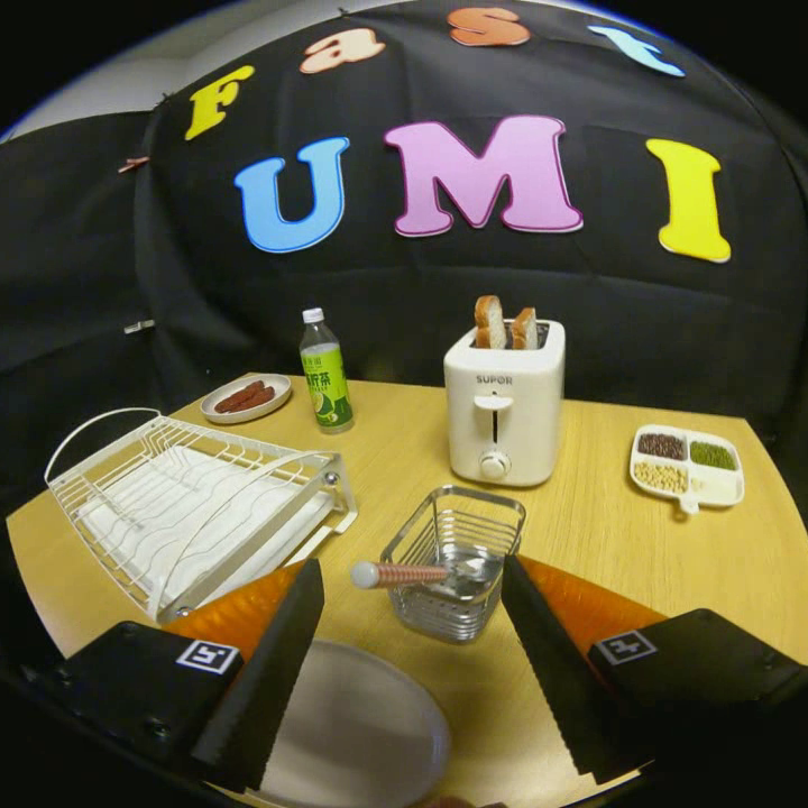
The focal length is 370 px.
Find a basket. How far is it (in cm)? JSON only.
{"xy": [456, 529], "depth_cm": 29.8}
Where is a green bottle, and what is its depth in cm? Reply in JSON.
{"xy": [321, 357], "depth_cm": 49.7}
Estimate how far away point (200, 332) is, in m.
0.887
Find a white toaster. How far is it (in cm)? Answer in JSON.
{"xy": [501, 379], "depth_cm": 33.9}
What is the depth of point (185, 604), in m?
0.184
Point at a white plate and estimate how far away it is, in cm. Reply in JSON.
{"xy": [276, 379], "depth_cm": 76.1}
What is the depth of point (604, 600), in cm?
9.3
